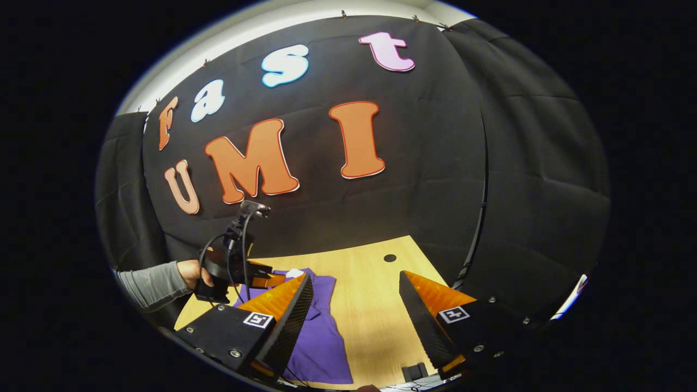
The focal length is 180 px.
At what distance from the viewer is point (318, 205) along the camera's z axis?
0.67 metres

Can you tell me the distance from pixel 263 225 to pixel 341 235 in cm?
35.1

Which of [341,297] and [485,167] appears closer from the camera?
[341,297]

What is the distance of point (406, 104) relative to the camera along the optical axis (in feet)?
1.66

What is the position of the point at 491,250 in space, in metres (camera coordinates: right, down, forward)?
(0.771, 0.307, 0.679)

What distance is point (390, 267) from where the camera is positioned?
0.63 m

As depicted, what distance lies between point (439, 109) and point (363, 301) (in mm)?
817

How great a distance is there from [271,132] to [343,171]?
0.30m

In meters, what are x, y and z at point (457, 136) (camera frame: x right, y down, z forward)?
(0.433, -0.292, 0.558)

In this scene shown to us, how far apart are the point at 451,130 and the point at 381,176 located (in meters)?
0.36

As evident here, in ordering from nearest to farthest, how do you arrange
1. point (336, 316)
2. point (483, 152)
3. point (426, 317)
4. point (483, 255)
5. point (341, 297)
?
point (426, 317), point (336, 316), point (341, 297), point (483, 152), point (483, 255)

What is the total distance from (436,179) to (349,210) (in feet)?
1.27

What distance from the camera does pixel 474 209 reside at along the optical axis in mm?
709

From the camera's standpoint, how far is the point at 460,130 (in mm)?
545

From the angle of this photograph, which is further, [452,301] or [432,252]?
[432,252]

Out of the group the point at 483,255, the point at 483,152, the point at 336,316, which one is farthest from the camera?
the point at 483,255

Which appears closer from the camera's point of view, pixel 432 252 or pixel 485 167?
pixel 485 167

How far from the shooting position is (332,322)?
0.40 m

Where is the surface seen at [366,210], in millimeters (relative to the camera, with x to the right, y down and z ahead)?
(69, 47, 711)

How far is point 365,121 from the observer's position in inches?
20.67

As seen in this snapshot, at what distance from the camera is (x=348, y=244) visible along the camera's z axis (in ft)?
2.69

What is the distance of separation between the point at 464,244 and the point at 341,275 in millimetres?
714

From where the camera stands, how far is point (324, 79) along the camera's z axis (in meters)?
0.45
